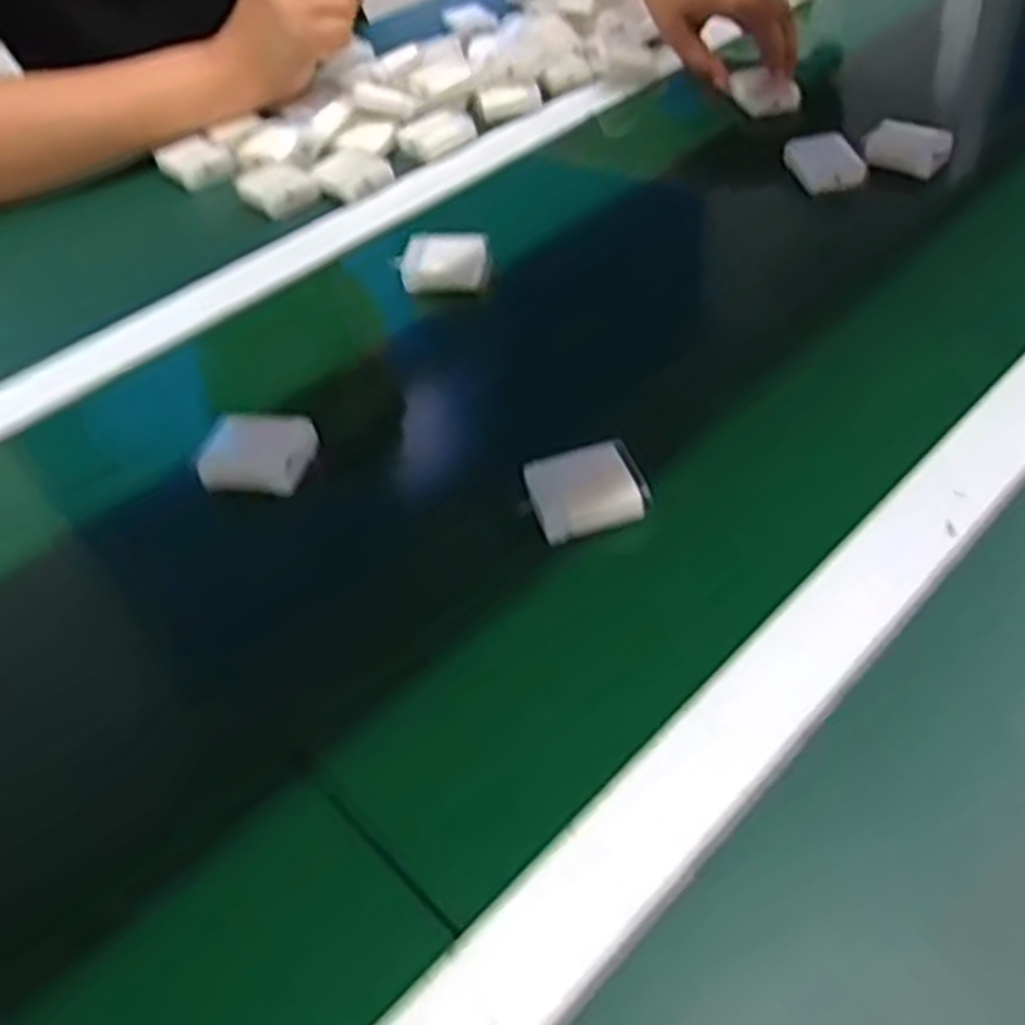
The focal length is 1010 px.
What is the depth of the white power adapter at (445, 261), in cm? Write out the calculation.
Edges: (399, 264), (492, 264)
True span ≈ 5.9 cm
Span in pixels = 492 - 399 = 93 px
Depth = focal length × true span / span in pixels = 1010 × 5.9 / 93 = 64.1 cm
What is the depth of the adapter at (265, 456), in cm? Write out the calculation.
Edges: (197, 452), (315, 457)
True span ≈ 6.1 cm
Span in pixels = √((315 - 197)² + (457 - 452)²) = 118 px
Depth = focal length × true span / span in pixels = 1010 × 6.1 / 118 = 52.2 cm
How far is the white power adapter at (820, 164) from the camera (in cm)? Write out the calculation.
Edges: (784, 164), (866, 164)
True span ≈ 5.6 cm
Span in pixels = 866 - 784 = 82 px
Depth = focal length × true span / span in pixels = 1010 × 5.6 / 82 = 69.0 cm
